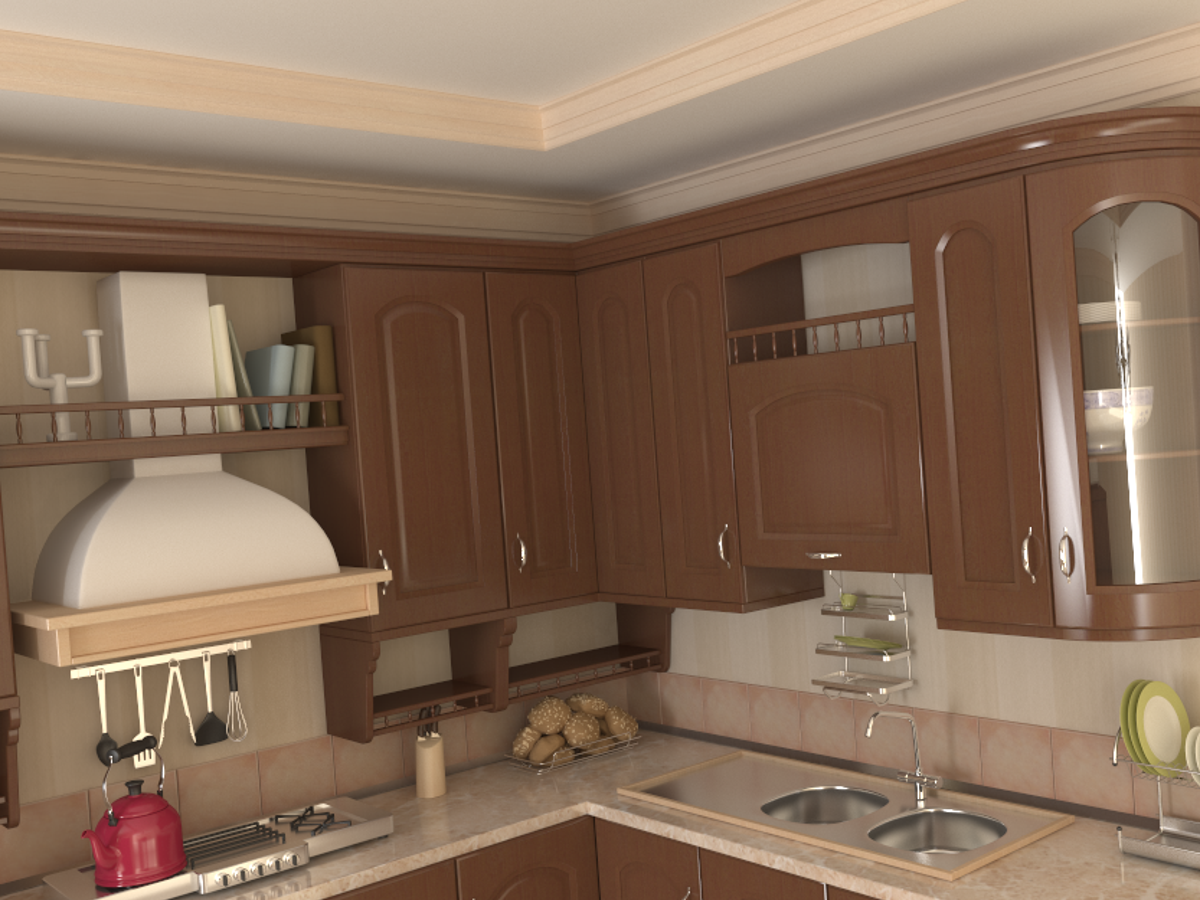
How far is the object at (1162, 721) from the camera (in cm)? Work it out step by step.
Opposite edges: (1161, 681), (1161, 773)
Actual size ≈ 18.8 cm
Apparent size = 773 − 681 = 92 px
Focal length ≈ 1280 px
Depth = focal length × actual size / apparent size = 1280 × 18.8 / 92 = 261.6 cm
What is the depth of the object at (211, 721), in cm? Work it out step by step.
Opposite edges: (204, 654), (215, 743)
Actual size ≈ 22.2 cm
Apparent size = √((215 − 204)² + (743 − 654)²) = 90 px
Depth = focal length × actual size / apparent size = 1280 × 22.2 / 90 = 315.7 cm
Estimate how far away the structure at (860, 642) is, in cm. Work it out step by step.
Opposite edges: (896, 574), (895, 693)
Actual size ≈ 30.5 cm
Apparent size = √((896 − 895)² + (693 − 574)²) = 119 px
Depth = focal length × actual size / apparent size = 1280 × 30.5 / 119 = 328.1 cm
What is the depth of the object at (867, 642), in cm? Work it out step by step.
Opposite edges: (833, 638), (900, 646)
Actual size ≈ 16.8 cm
Apparent size = √((900 − 833)² + (646 − 638)²) = 67 px
Depth = focal length × actual size / apparent size = 1280 × 16.8 / 67 = 321.0 cm
